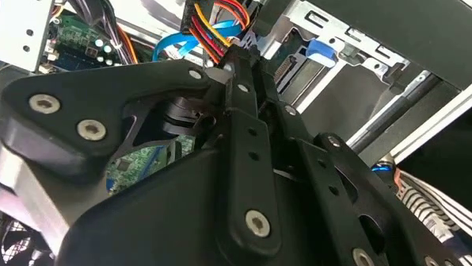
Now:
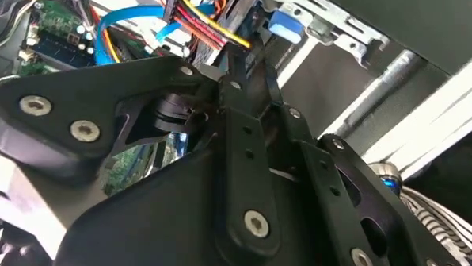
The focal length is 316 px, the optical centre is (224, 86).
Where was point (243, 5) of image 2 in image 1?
[277, 31]
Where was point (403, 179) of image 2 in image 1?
[396, 163]
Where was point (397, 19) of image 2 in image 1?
[420, 48]
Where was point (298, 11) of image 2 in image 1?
[333, 40]
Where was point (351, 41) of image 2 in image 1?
[376, 63]
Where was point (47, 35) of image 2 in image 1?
[65, 49]
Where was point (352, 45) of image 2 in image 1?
[376, 66]
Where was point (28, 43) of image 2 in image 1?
[49, 58]
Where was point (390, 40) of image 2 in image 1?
[411, 62]
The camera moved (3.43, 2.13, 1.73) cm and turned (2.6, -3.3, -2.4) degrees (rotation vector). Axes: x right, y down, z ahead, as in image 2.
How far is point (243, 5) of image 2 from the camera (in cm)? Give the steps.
In image 1: (277, 31)
Lens distortion: small
With the camera's turn undone = (277, 31) rotated by (-2.6, 3.3, 2.4) degrees = (297, 48)
Parallax in x = 297 - 243 = 54 px
Pixels from centre = 297 - 224 = 73 px
Depth = (focal length * move right - pixels from centre * move ahead) / parallax = (316 * 3.43 - 73 * 1.73) / 54 = (1083.88 - 126.29) / 54 = 957.59 / 54 = 17.7 cm
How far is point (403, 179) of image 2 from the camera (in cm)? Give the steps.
In image 1: (396, 163)
Lens distortion: small
With the camera's turn undone = (396, 163) rotated by (-2.6, 3.3, 2.4) degrees = (419, 189)
Parallax in x = 419 - 403 = 16 px
Pixels from centre = 419 - 224 = 195 px
Depth = (focal length * move right - pixels from centre * move ahead) / parallax = (316 * 3.43 - 195 * 1.73) / 16 = (1083.88 - 337.35) / 16 = 746.53 / 16 = 46.7 cm
